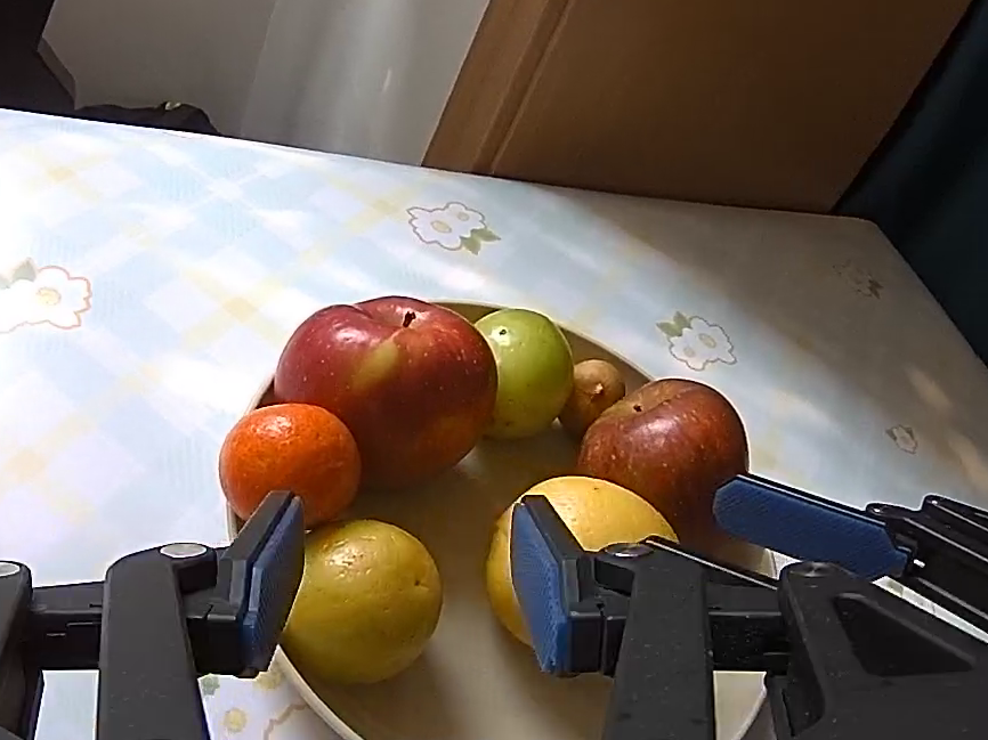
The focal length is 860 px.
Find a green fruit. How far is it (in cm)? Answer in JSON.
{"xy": [532, 355], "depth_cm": 29.5}
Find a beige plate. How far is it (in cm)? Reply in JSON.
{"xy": [475, 689], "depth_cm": 24.3}
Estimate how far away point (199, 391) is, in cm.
29.4
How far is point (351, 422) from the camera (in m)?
0.244
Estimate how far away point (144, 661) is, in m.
0.077
